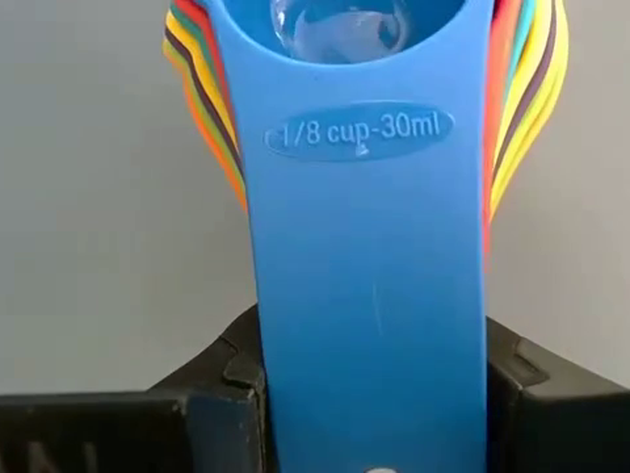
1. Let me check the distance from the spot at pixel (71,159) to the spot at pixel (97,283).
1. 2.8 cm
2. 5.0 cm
2. 5.0 cm
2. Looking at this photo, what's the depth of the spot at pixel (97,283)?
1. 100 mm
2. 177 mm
2. 177 mm
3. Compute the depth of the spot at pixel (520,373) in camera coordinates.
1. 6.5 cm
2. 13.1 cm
1. 6.5 cm
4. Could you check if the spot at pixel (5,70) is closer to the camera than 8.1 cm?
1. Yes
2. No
2. No
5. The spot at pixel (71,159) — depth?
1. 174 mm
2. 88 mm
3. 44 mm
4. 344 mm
1. 174 mm
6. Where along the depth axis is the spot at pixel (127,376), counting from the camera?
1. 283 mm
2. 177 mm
2. 177 mm
